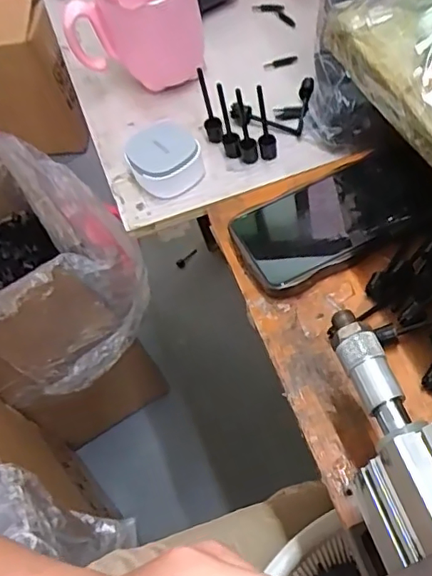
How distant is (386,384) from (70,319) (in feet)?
2.205

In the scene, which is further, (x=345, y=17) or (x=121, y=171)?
(x=121, y=171)

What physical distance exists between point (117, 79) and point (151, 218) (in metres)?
0.162

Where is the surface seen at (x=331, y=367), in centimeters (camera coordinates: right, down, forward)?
(7.9, 5.5, 35.2)

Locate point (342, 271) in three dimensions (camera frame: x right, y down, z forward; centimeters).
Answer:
(9.5, -1.0, 39.3)

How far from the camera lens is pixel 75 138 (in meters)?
1.665

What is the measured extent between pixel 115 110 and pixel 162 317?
2.618 feet

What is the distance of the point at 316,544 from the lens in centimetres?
46.0

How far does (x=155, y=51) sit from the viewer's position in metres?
0.515

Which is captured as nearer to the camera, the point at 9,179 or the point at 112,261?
the point at 112,261

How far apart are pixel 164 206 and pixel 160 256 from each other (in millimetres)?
924

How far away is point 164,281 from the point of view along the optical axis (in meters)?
1.356

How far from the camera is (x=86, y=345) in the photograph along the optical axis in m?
0.908

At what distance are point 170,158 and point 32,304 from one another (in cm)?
42.6

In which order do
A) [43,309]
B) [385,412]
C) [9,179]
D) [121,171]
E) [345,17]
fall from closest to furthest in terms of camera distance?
[385,412] < [345,17] < [121,171] < [43,309] < [9,179]

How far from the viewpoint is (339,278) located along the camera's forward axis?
1.285 feet

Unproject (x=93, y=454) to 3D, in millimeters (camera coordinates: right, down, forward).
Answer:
(-244, 352, 1150)

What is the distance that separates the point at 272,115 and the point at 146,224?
151 mm

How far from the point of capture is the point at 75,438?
110.9cm

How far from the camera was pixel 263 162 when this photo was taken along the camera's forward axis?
0.481 metres

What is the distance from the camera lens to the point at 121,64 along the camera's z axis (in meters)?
0.534

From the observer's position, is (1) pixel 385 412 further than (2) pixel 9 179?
No

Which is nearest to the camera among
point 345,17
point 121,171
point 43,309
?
point 345,17
